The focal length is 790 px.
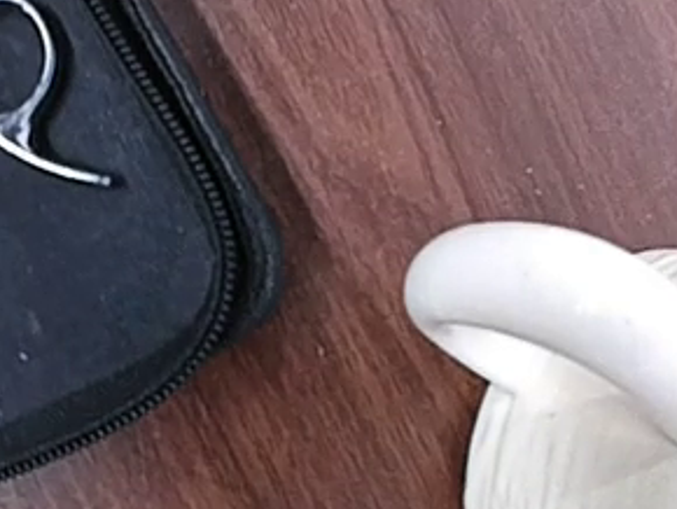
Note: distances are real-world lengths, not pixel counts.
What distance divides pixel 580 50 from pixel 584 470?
0.105m

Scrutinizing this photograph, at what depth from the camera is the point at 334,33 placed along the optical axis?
16.9 centimetres

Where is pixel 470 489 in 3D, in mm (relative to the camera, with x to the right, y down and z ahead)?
(29, 49, 162)

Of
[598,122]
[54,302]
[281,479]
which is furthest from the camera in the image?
[598,122]

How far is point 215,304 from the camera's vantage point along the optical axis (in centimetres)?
13.3

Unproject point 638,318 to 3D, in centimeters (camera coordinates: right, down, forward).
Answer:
(4.1, 0.8, 10.3)

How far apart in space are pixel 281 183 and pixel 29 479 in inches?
3.14

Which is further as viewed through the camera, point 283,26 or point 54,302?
point 283,26

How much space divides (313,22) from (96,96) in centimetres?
5.6

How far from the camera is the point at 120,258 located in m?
0.133

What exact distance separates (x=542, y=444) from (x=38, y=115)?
0.108m

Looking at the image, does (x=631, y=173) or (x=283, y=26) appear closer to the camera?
(x=283, y=26)

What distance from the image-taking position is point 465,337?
146 mm

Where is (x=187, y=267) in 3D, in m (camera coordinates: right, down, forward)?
(-0.026, 0.002, 0.134)

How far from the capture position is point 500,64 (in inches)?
7.06

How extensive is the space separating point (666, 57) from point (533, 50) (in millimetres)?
42

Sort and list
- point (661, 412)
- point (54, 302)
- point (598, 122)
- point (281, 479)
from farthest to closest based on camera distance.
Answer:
point (598, 122) > point (281, 479) > point (54, 302) > point (661, 412)

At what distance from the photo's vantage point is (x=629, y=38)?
0.626ft

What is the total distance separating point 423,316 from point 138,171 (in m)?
0.055

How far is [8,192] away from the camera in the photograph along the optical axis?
13.1 centimetres

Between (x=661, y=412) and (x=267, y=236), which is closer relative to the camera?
(x=661, y=412)

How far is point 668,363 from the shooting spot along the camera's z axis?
10.3cm

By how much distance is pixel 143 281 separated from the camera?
13.4 centimetres
